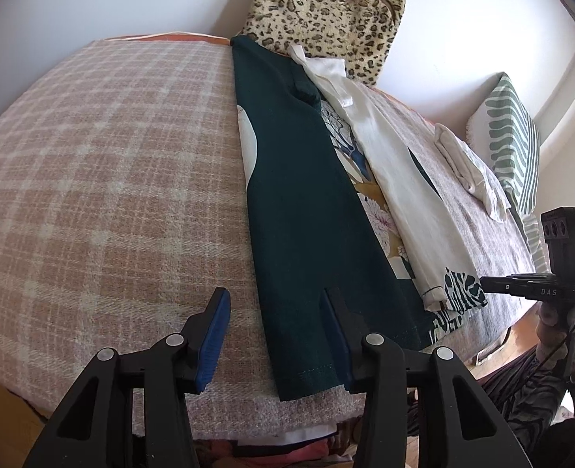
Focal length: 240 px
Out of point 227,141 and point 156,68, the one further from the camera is point 156,68.
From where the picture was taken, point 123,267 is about 11.1 cm away.
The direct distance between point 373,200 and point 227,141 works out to 14.4 cm.
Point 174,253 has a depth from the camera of 12.7 cm.
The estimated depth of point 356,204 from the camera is 19.6 cm.
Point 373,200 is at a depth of 21.9 cm.
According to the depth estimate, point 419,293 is 17.7 cm from the camera.
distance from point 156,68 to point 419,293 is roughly 40.8 cm
